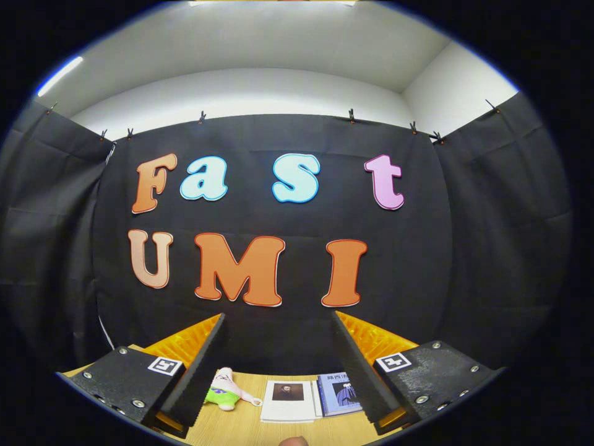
From the lens, the surface at (203, 120) is about 37.9 inches away.
Along the camera's viewing axis, the surface at (206, 289) is 29.0 inches out.
Between the surface at (305, 179) and the surface at (221, 301), the lens is nearest to the surface at (221, 301).
Along the camera's viewing axis, the surface at (404, 308) is 30.2 inches out.
The direct distance between the surface at (233, 191) and the surface at (259, 106) works out to 42.3 inches.
